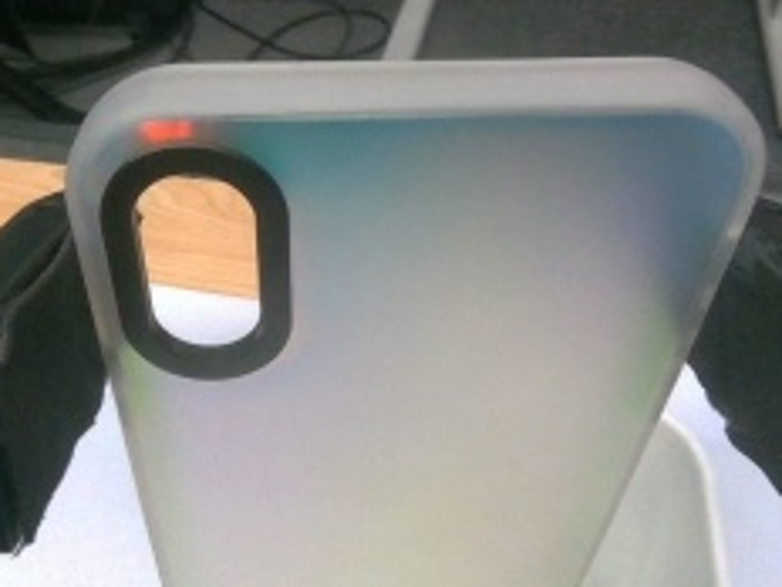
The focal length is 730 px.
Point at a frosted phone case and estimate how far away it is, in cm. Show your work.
Position in the image: (419, 342)
Endpoints: (100, 331), (700, 324)
Span in pixels = sqrt((700 - 100)^2 + (331 - 324)^2) = 600 px
True span ≈ 6.6 cm
Distance = focal length * true span / span in pixels = 730 * 6.6 / 600 = 8.0 cm
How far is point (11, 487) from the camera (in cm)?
7.0
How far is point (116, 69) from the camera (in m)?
1.606
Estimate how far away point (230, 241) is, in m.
0.418
